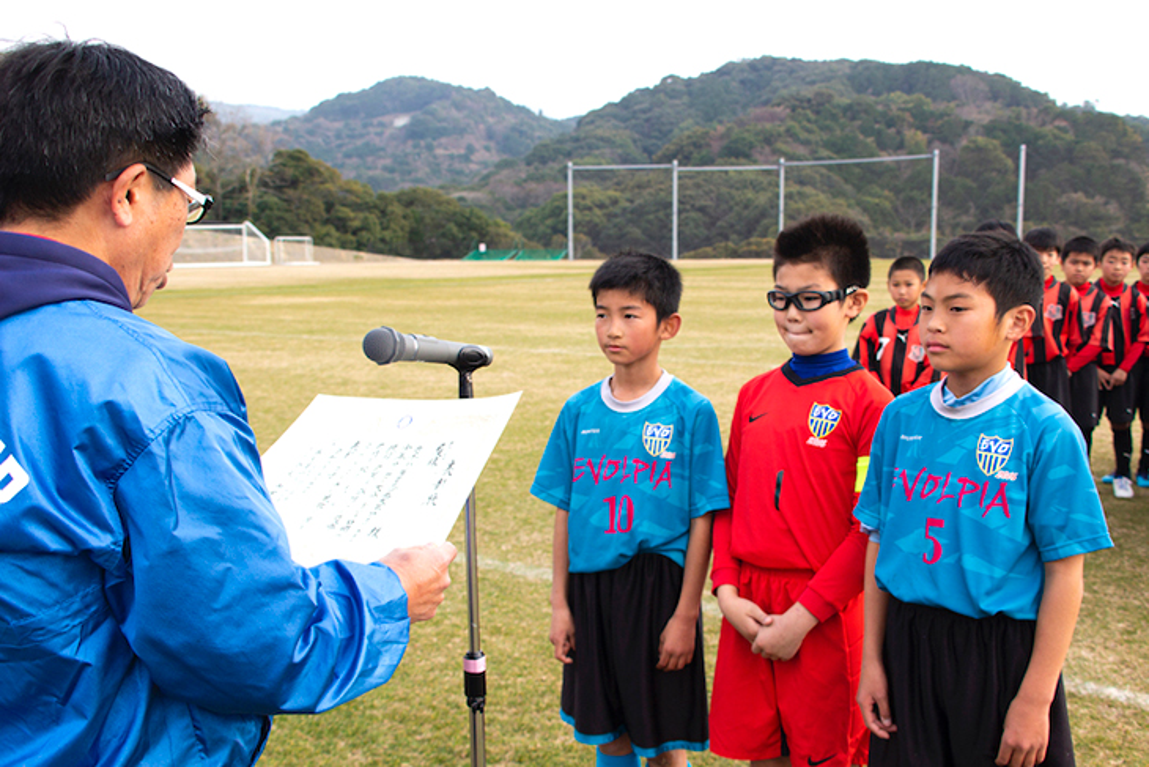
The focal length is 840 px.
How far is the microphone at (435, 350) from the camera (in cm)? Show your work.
Edge pixels: (362, 344), (492, 353)
Physical size across the line of sight ≈ 23.9 cm
Size in the image = sqrt((492 - 362)^2 + (353 - 344)^2) = 130 px
Distance from the camera = focal length * physical size / size in the image = 840 * 23.9 / 130 = 154.4 cm
